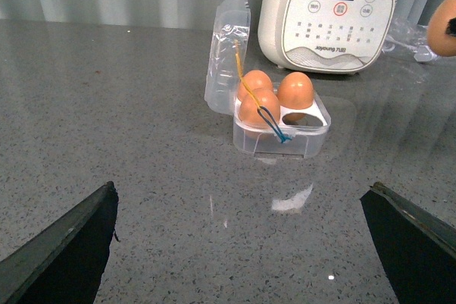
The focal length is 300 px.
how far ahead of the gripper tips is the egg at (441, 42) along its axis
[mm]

174 millimeters

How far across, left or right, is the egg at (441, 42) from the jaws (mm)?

Right by 182 millimeters

